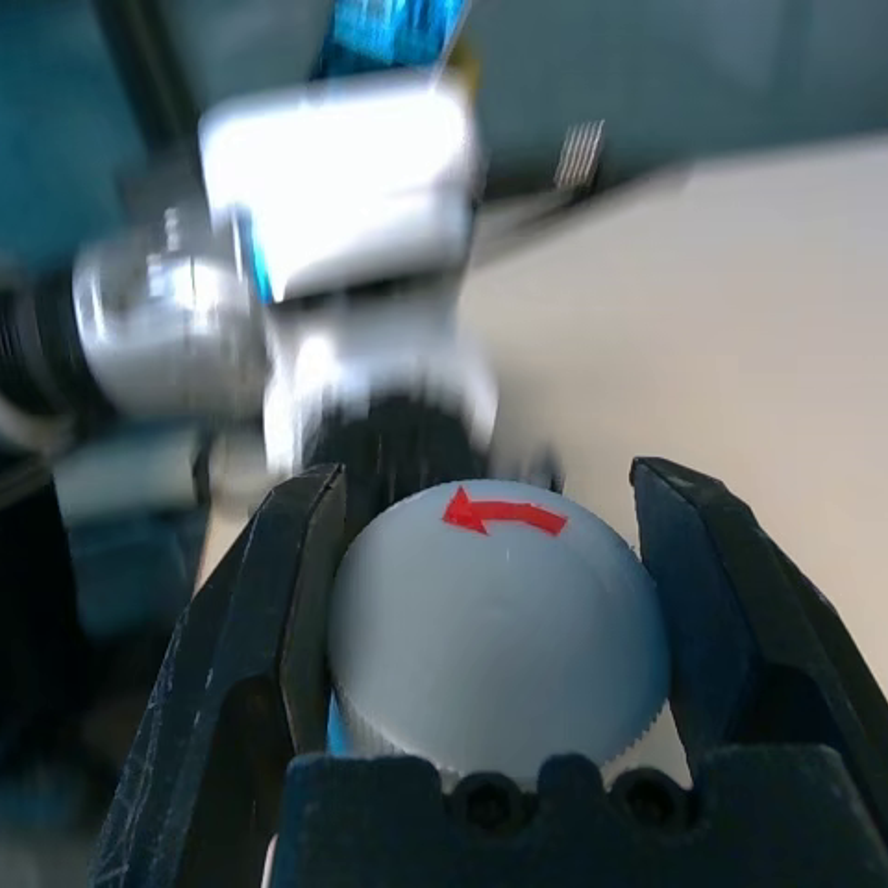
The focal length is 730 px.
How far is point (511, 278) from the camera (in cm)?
54.7
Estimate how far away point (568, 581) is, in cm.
10.9
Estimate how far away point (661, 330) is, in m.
0.47
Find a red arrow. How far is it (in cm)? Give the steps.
Pixel: (465, 513)
Opposite edges: (447, 504), (559, 531)
Size in pixels = sqrt((559 - 447)^2 + (531 - 504)^2) = 115 px
True size ≈ 1.9 cm
Depth = focal length * true size / size in pixels = 730 * 1.9 / 115 = 12.1 cm
